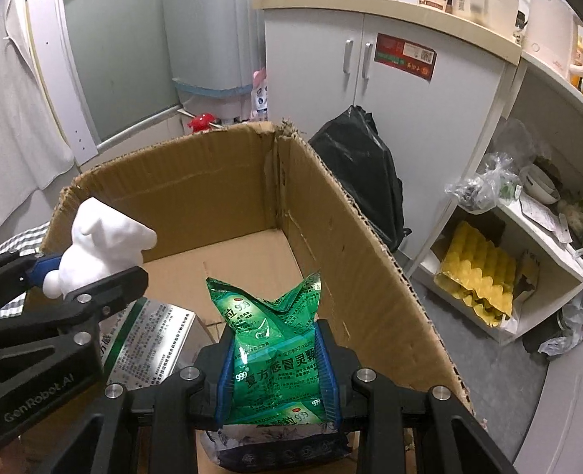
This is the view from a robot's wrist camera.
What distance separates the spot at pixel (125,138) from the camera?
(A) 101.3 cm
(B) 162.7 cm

(A)

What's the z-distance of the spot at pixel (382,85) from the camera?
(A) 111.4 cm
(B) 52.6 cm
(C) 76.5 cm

(B)

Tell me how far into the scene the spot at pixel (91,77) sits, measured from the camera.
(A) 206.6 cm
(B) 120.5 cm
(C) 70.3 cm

(C)

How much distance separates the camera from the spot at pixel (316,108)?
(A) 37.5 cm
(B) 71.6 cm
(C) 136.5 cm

(B)

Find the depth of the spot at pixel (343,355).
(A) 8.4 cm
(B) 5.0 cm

(A)

